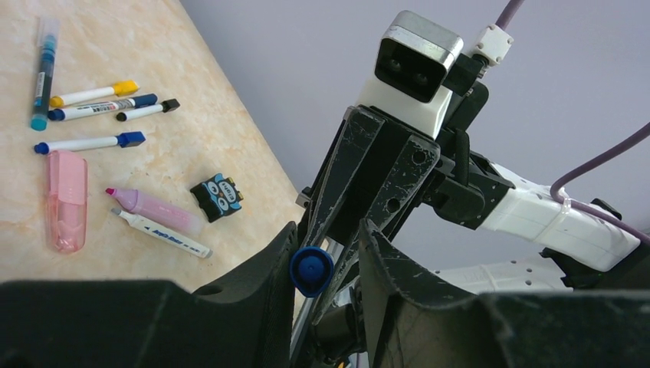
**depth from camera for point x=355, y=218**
223 mm

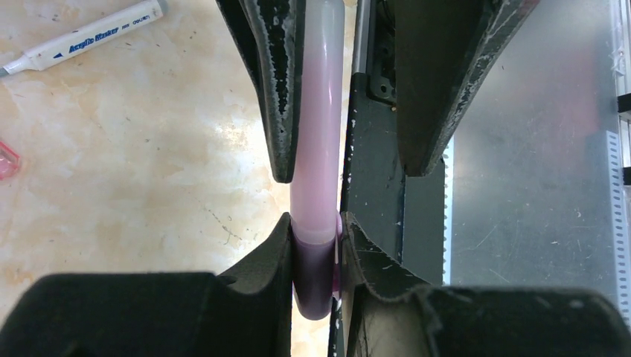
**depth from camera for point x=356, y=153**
296 mm

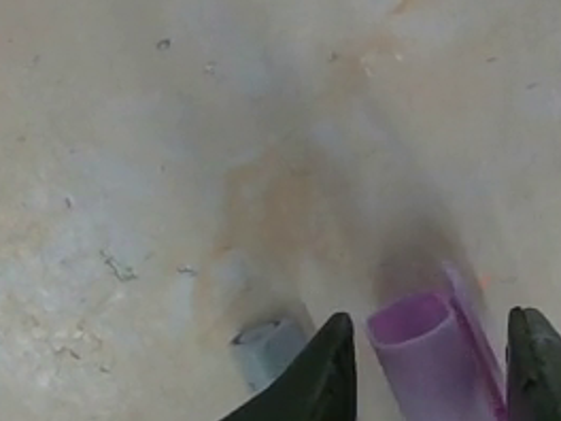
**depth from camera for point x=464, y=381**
153 mm

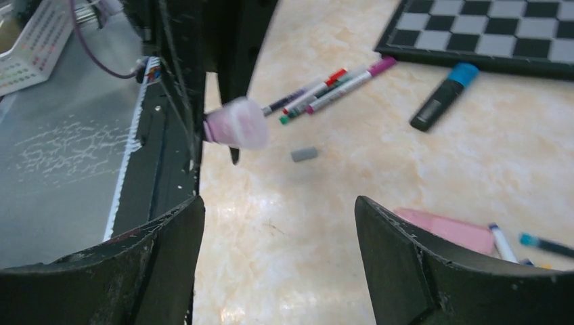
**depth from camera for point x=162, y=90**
513 mm

